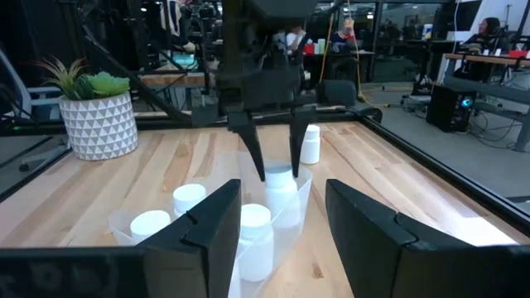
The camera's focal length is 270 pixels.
The forward offset of the bottle near x=257, y=233 from the gripper's fingertips along the tool axis is 11.0 centimeters.
Relative to the jaws, the side-to-side position of the bottle near x=257, y=233 is 1.7 centimeters left.
Aligning the TCP with the round white cap near x=190, y=194 requires a shift to the left.
